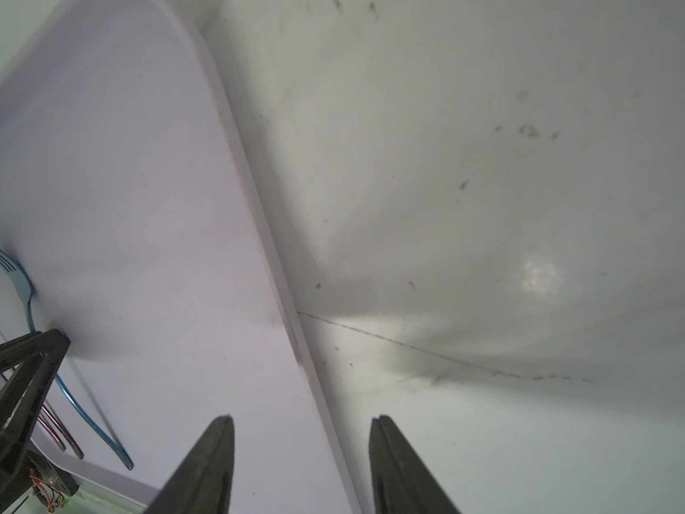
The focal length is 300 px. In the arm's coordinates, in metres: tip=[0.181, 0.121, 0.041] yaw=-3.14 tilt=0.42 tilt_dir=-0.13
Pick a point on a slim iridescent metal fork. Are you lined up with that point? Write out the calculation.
Slim iridescent metal fork: at (5, 260)
Where the gripper would land: (337, 370)
Error right in the image ≈ -0.226 m
Error up in the image ≈ 0.008 m
Image right, in the arm's axes = (cos(yaw), sin(yaw)) = (cos(-3.14), sin(-3.14)) = (-1.000, -0.002)
Image up, in the arm's axes = (-sin(yaw), cos(yaw)) = (0.002, -1.000)
Move = error right × image right + error up × image up = -0.226 × (-1.000, -0.002) + 0.008 × (0.002, -1.000) = (0.226, -0.008) m
Goal = tip + move = (0.181, 0.121) + (0.226, -0.008) = (0.407, 0.113) m
Length of the move = √(0.226² + (-0.008)²) = 0.226 m
Lined up (within 0.02 m)? 0.226 ≥ 0.02, so no
